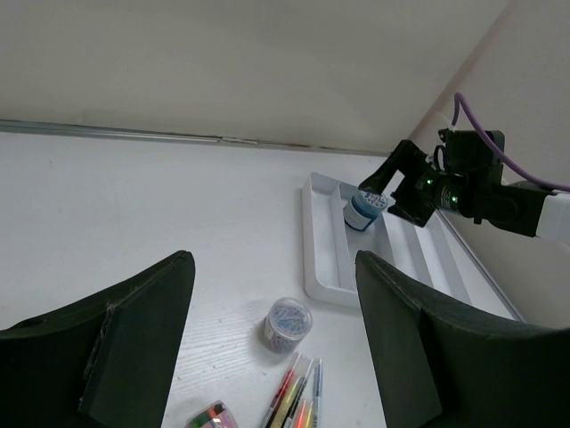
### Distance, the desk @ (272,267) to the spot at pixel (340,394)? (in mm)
205

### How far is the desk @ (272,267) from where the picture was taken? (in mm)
553

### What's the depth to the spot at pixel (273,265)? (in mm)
558

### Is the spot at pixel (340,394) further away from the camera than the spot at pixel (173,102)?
no

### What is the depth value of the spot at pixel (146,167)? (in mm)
586

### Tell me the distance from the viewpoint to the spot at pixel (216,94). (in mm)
650

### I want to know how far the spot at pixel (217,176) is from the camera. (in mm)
638

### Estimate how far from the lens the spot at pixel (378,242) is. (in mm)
693

